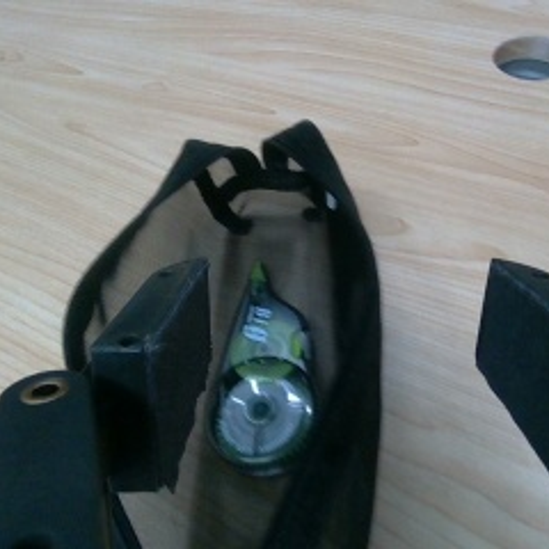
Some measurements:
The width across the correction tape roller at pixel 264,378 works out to 4 cm.
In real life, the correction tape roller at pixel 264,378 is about 8 cm long.
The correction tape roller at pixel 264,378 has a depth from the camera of 21 cm.
